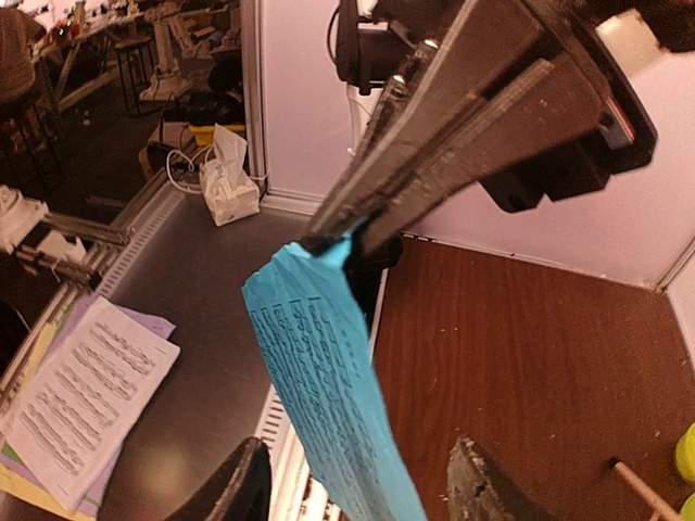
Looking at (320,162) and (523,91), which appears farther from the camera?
(320,162)

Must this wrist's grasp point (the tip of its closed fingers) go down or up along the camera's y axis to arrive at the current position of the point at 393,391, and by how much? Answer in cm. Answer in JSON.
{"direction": "down", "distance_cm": 13.3}

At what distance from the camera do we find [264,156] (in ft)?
2.298

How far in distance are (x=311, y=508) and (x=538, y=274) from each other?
23.22 inches

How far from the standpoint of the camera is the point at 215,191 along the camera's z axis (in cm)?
66.1

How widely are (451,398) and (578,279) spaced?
0.418 meters

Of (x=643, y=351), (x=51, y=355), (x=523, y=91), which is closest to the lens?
(x=523, y=91)

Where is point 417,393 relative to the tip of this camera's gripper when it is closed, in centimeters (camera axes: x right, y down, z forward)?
(9.0, 13.8, 40.3)

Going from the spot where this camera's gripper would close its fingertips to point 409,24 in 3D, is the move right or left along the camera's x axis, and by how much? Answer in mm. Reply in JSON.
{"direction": "right", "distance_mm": 19}

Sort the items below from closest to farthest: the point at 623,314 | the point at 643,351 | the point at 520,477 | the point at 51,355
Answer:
1. the point at 520,477
2. the point at 51,355
3. the point at 643,351
4. the point at 623,314

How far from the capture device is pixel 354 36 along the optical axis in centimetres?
33.1

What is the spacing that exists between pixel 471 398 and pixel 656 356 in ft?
1.462

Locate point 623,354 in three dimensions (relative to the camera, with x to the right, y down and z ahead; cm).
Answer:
(51.6, 18.4, 55.5)

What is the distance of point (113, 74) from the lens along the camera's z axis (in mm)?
2882

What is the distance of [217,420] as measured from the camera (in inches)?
17.09

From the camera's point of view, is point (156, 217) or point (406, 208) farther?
point (156, 217)

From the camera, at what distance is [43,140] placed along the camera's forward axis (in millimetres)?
2018

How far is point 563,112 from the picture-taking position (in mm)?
72

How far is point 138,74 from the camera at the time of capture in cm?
269.3

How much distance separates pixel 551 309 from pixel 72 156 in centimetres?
311.4

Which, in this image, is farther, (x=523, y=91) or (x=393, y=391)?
(x=393, y=391)

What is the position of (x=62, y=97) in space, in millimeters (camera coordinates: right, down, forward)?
(-2612, -1447, 2370)

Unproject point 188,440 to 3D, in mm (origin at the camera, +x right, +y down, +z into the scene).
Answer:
(-215, 238, 409)

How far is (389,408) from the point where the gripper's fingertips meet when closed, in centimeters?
41.7

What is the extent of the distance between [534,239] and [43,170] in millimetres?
3085

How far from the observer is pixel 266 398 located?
465mm

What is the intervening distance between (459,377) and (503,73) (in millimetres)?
515
